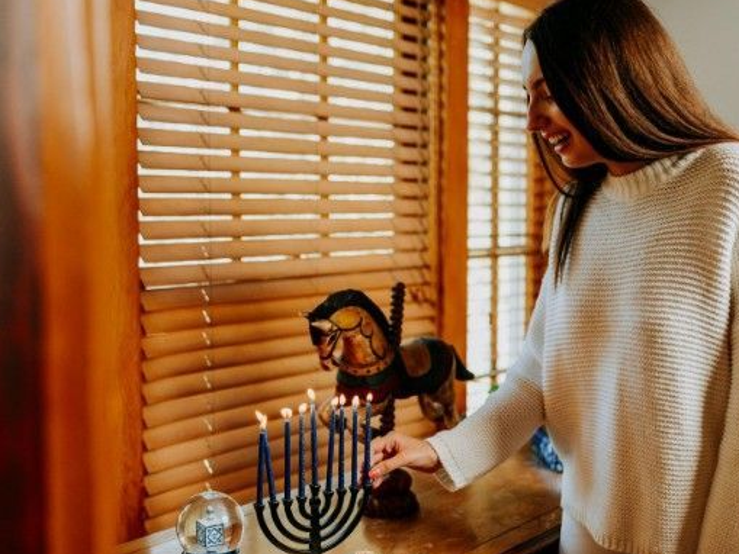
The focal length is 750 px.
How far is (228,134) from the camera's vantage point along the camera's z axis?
1.53m

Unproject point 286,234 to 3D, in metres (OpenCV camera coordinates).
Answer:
(-0.18, -0.09, 1.63)

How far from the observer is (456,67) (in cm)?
201

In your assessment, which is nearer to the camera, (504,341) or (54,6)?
(54,6)

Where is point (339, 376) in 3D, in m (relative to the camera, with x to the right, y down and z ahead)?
(-0.06, 0.20, 1.52)

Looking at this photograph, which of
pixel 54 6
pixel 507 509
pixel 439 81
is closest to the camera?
pixel 54 6

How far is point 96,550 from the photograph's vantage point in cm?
32

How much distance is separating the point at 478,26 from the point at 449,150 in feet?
1.27

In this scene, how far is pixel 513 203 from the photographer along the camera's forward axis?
2333 millimetres

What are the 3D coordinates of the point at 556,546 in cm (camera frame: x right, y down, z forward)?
(38, 54, 153)

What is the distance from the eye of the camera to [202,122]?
1.47 meters

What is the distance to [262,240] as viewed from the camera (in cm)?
162

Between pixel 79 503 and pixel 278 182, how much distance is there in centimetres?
134

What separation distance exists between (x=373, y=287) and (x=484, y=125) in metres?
0.65

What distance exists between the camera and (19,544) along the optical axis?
0.30 metres

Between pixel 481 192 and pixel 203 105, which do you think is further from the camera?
pixel 481 192

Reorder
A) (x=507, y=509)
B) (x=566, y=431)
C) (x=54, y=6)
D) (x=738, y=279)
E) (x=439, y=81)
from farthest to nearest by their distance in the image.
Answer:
(x=439, y=81)
(x=507, y=509)
(x=566, y=431)
(x=738, y=279)
(x=54, y=6)

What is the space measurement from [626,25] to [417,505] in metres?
1.02

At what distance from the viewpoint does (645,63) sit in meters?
1.21

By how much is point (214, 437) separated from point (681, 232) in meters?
0.97

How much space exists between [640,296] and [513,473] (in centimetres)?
81

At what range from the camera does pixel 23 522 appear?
303 millimetres

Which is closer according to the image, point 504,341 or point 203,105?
point 203,105
